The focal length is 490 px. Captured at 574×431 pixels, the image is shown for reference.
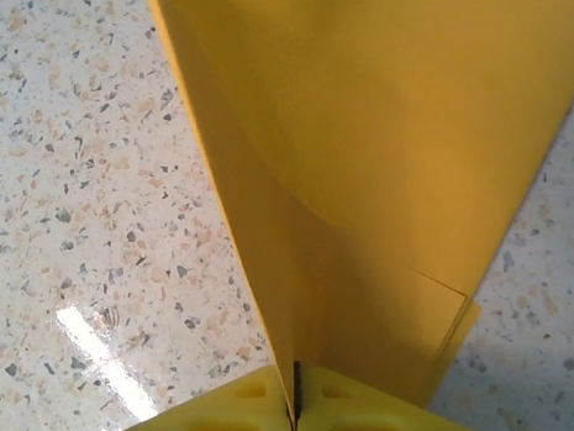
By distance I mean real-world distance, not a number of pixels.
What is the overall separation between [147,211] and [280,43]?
0.055 m

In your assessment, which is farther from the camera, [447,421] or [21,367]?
[21,367]

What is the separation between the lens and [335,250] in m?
0.110

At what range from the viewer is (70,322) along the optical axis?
11.9 cm

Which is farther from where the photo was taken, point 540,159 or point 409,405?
point 540,159

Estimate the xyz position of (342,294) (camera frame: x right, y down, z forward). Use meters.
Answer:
(0.012, 0.017, 0.107)

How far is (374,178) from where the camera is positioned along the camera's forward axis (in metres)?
0.112

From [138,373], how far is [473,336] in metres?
0.076

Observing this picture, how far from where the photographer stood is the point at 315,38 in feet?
0.401

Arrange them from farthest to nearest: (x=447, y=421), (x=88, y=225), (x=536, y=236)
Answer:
(x=88, y=225) > (x=536, y=236) > (x=447, y=421)

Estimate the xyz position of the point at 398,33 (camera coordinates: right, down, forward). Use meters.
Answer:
(0.027, -0.044, 0.118)

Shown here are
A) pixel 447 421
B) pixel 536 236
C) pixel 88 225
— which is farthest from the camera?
pixel 88 225

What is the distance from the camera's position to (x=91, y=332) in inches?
4.62

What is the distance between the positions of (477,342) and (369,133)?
5.2 cm

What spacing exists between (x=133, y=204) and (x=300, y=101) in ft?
0.163

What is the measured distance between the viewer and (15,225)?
5.05 inches

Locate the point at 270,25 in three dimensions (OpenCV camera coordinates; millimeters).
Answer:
(-4, -49, 125)

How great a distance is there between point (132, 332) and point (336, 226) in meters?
0.055

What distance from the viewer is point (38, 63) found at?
5.51 inches

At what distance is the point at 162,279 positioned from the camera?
0.117 meters

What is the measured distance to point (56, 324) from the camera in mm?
120
